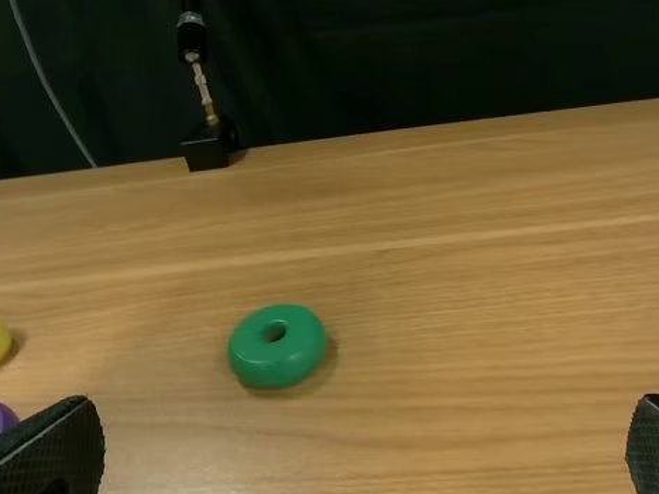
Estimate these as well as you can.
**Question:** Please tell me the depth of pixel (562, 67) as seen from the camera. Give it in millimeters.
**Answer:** 643 millimeters

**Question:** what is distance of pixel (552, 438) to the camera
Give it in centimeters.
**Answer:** 25.5 centimeters

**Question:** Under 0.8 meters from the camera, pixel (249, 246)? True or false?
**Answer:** true

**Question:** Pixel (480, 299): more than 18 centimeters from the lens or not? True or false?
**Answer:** true

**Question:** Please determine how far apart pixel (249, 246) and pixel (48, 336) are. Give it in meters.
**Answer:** 0.158 meters

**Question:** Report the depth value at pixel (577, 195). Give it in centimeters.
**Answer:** 42.5 centimeters

